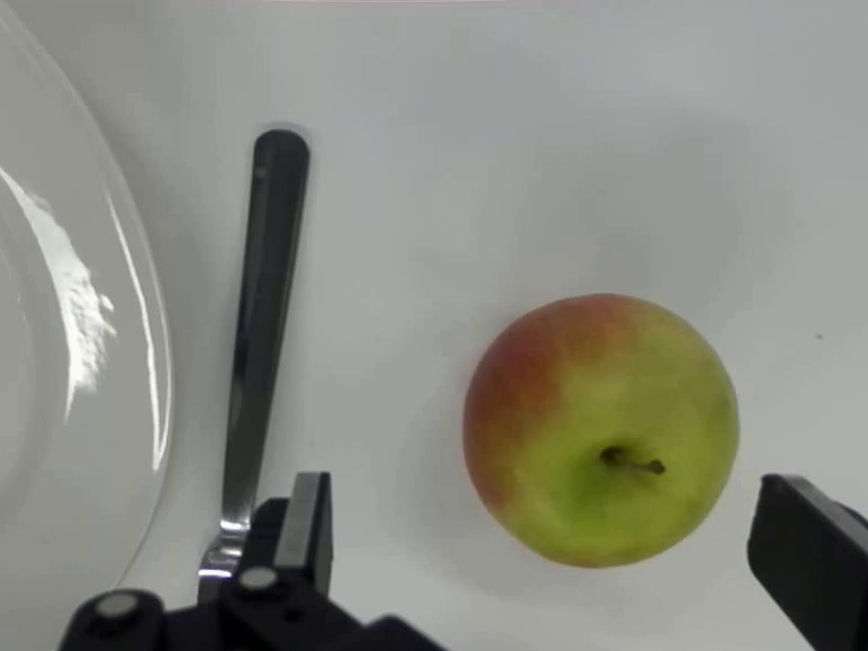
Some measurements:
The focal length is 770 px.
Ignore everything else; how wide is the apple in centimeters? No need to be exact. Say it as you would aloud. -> Six centimetres
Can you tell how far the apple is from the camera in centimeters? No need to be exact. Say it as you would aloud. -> Seventeen centimetres
